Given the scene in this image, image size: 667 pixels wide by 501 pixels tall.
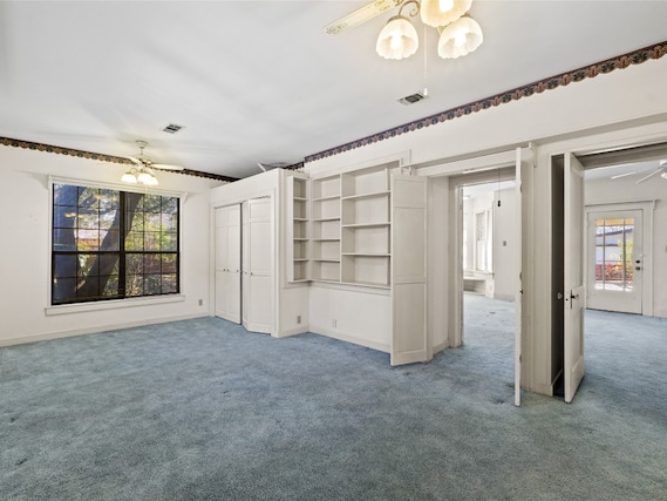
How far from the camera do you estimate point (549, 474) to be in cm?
202

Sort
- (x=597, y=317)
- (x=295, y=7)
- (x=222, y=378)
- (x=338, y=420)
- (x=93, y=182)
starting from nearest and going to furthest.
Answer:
(x=295, y=7) < (x=338, y=420) < (x=222, y=378) < (x=93, y=182) < (x=597, y=317)

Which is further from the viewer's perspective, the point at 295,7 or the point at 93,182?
the point at 93,182

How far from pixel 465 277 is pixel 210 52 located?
8.81 meters

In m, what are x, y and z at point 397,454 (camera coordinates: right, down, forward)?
(0.41, 1.31, 2.17)

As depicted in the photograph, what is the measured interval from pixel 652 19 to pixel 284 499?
145 inches

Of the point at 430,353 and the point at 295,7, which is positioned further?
the point at 430,353

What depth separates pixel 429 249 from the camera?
13.4ft

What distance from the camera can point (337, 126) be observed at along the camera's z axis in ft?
13.3

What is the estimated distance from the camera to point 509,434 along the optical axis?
7.94 feet

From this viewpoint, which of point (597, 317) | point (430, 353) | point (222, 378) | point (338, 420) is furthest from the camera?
point (597, 317)

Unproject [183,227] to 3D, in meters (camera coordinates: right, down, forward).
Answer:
(-2.81, -0.44, 6.15)

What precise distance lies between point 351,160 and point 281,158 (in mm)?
1422

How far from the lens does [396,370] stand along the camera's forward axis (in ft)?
12.0

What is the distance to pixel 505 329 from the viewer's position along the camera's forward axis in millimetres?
5462

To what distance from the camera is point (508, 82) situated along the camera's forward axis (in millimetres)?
3028

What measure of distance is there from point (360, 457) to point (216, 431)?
105 cm

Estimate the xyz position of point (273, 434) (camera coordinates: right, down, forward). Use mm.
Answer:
(-428, 1306, 2362)

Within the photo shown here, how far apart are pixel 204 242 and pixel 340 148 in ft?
10.9

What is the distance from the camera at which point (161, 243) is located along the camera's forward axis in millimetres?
5935

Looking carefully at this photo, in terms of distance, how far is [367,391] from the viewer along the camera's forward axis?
3.10 m

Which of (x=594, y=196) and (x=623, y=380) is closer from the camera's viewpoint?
(x=623, y=380)

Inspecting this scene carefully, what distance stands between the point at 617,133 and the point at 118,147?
229 inches
